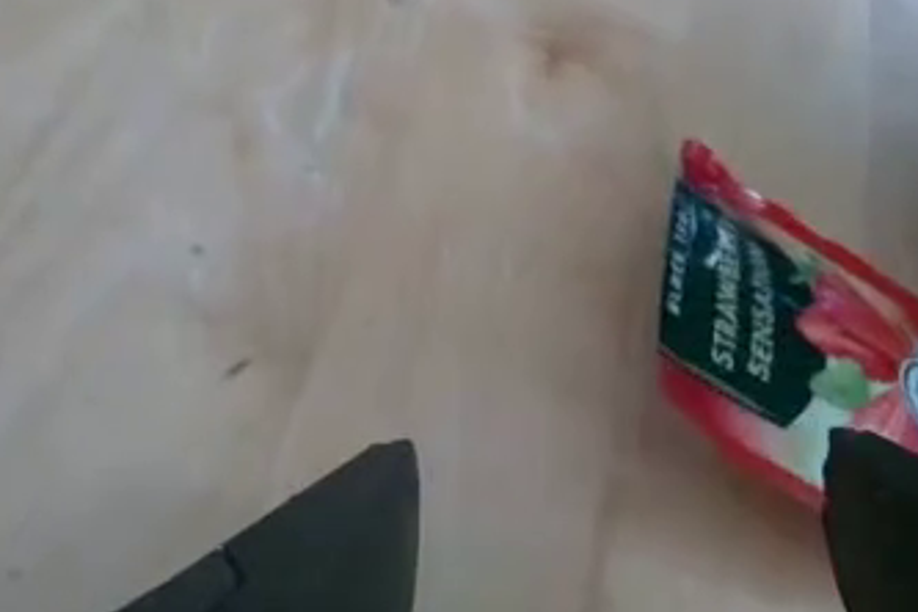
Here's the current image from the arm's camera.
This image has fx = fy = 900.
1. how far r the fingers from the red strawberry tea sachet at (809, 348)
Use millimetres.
The gap from the gripper tips to the red strawberry tea sachet at (809, 348) is around 53 mm.
